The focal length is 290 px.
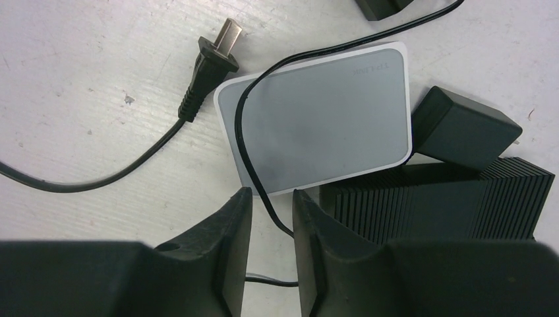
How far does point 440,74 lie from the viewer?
0.573 ft

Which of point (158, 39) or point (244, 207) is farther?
point (158, 39)

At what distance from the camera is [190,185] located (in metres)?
0.184

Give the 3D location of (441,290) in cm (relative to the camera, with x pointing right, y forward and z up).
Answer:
(1.7, 3.0, -1.4)

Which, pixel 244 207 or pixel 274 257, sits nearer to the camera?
pixel 244 207

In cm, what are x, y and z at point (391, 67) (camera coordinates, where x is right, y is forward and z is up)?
(6.0, 14.9, 4.7)

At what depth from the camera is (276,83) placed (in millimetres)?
146

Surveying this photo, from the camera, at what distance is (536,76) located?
181mm

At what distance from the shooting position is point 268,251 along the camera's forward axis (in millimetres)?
208

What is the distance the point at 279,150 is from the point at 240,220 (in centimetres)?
6.7

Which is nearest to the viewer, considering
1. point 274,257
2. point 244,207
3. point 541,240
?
point 244,207

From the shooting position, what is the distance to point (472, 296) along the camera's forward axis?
0.030 meters

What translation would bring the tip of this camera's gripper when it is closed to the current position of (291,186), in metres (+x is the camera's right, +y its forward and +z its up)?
(0.011, 0.017, 0.002)

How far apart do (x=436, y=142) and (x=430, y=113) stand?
17 millimetres

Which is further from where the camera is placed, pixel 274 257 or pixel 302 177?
pixel 274 257

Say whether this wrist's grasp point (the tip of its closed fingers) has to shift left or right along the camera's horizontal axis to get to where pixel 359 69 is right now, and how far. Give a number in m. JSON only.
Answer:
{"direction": "right", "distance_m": 0.046}

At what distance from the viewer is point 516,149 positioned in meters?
0.198

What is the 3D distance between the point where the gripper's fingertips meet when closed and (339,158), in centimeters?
4.5

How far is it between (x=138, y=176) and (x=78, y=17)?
3.60 inches

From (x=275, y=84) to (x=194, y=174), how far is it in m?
0.079

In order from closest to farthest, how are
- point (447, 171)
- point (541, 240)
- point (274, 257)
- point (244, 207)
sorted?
point (244, 207) < point (447, 171) < point (274, 257) < point (541, 240)

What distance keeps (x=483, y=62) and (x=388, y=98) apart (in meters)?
0.075

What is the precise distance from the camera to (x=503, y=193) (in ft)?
0.575

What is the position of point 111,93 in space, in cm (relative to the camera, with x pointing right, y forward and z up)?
(-9.4, 16.0, 3.6)

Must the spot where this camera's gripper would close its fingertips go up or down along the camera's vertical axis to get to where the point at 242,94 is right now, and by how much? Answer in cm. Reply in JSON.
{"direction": "up", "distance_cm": 5.0}

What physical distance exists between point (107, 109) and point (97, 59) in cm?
2.8

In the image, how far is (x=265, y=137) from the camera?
0.155 metres
